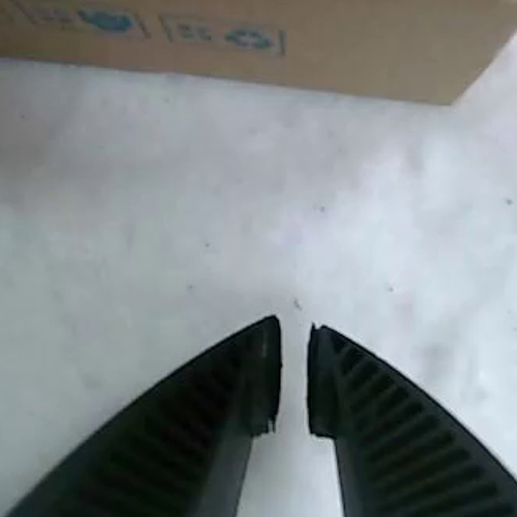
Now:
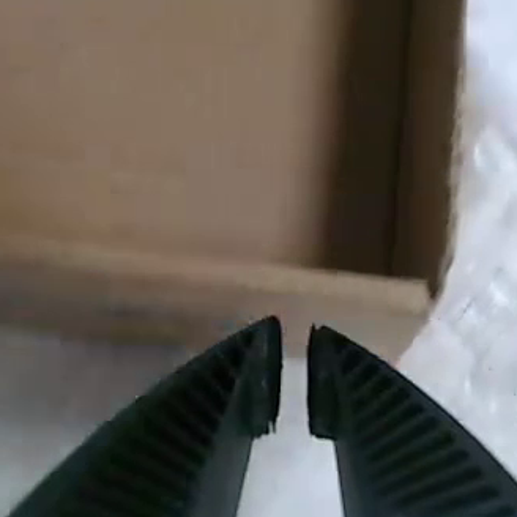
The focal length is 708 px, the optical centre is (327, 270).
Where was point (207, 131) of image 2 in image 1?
out of view
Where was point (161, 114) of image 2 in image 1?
out of view
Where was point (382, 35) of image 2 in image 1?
out of view
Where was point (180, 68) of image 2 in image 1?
out of view
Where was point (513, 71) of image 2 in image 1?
out of view
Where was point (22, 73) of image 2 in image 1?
out of view
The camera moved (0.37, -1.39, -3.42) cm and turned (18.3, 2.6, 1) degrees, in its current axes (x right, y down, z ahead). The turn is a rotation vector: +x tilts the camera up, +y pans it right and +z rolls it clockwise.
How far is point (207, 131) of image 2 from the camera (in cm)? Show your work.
In image 1: out of view, so can't triangulate
Estimated depth ≈ 19.9 cm
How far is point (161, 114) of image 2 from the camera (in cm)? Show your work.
In image 1: out of view, so can't triangulate
Estimated depth ≈ 20.1 cm
